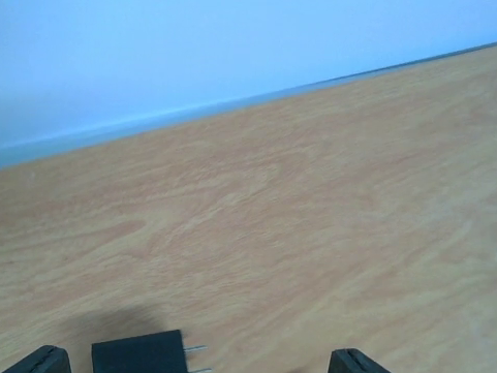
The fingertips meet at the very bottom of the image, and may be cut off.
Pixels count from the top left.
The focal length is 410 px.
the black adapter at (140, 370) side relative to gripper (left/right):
left
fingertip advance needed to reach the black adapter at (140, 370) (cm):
8.3
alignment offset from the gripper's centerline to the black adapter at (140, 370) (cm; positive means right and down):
-3.1, 8.6
